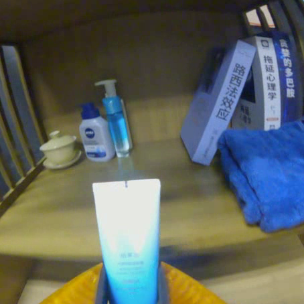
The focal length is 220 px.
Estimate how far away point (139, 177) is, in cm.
35.5
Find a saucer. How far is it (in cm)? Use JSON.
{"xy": [63, 165], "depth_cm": 43.3}
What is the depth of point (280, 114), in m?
0.271
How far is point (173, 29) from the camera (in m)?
0.340
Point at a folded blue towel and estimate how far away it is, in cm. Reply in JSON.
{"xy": [289, 179], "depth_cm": 18.2}
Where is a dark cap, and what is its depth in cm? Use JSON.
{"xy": [88, 111], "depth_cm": 38.7}
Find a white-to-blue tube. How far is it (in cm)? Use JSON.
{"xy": [128, 249], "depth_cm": 11.9}
